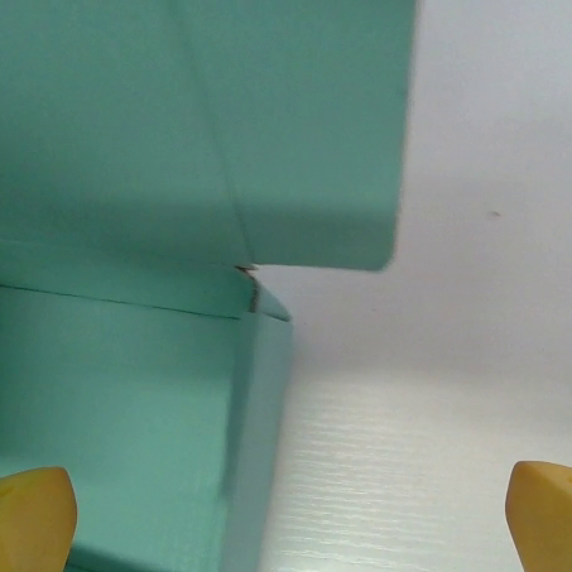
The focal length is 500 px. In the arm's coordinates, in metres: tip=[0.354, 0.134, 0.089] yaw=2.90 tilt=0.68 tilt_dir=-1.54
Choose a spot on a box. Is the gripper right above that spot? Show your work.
Box: at (52, 327)
Where the gripper would land: (336, 451)
Error right in the image ~ -0.109 m
Error up in the image ~ 0.044 m
Image right, in the arm's axes = (cos(yaw), sin(yaw)) = (cos(2.90), sin(2.90)) = (-0.971, 0.239)
Image up, in the arm's axes = (-sin(yaw), cos(yaw)) = (-0.239, -0.971)
Move = error right * image right + error up * image up = -0.109 * (-0.971, 0.239) + 0.044 * (-0.239, -0.971) = (0.095, -0.069) m
New position = tip + move = (0.354, 0.134) + (0.095, -0.069) = (0.449, 0.065) m
Length of the move = sqrt(0.095**2 + (-0.069)**2) = 0.117 m
Lined up (within 0.02 m)? 0.117 >= 0.02, so no
